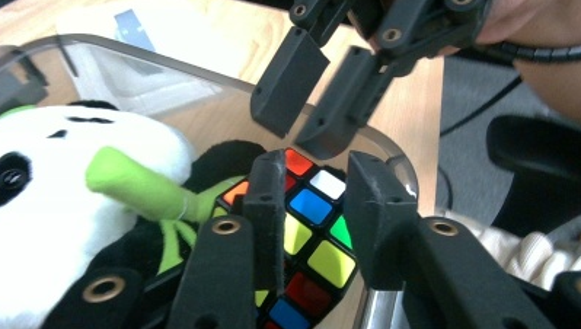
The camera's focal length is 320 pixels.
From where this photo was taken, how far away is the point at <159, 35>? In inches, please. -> approximately 16.5 inches
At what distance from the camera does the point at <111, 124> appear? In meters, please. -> approximately 0.163 meters
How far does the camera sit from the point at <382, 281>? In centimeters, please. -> approximately 8.1 centimeters
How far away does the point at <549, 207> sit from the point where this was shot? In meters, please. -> approximately 0.381 meters
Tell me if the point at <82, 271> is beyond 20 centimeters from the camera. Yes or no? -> no
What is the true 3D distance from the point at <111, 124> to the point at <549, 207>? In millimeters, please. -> approximately 466 millimeters
